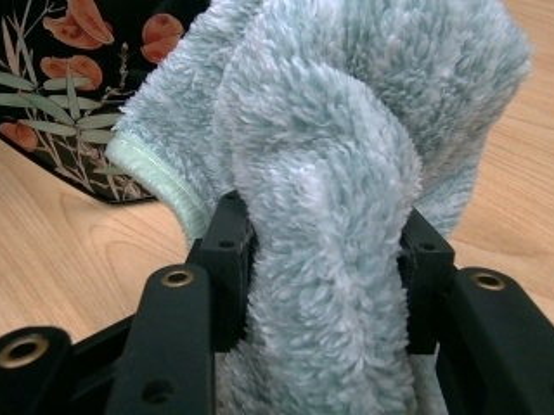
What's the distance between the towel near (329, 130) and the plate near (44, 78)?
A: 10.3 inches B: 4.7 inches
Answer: B
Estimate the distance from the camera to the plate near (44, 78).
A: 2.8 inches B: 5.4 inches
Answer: B
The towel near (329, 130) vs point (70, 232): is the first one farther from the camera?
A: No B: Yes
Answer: A
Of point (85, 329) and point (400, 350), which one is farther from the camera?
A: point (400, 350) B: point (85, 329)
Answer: B
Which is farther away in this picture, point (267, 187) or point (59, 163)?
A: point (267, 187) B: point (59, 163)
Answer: B
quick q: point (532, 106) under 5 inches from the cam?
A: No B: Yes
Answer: A
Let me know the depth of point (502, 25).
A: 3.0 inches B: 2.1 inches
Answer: A
